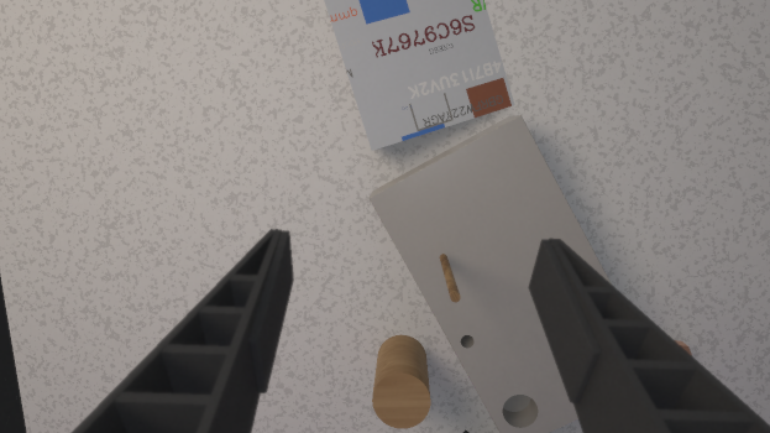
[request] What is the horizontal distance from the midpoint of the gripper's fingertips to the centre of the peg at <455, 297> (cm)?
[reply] 4 centimetres
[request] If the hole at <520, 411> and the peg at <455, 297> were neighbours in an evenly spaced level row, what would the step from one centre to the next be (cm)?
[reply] 9 centimetres
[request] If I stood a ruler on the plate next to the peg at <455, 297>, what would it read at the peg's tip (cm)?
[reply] 6 centimetres
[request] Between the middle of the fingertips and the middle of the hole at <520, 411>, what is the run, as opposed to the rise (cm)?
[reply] 13 centimetres
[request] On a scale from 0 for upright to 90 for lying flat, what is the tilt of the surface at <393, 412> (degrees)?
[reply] 90 deg
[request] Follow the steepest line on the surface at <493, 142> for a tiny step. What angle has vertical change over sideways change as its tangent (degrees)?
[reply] 0 deg
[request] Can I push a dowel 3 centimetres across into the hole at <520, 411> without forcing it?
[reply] No
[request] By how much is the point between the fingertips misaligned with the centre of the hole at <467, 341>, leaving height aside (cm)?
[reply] 9 centimetres
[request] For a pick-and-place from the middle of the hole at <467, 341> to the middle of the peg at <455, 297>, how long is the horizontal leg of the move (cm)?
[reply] 5 centimetres
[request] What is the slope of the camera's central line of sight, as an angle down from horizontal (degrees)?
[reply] 79 deg
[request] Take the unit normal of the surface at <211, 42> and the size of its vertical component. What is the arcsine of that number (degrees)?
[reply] 90 deg
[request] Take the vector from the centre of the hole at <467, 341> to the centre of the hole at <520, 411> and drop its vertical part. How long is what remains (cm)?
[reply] 5 centimetres
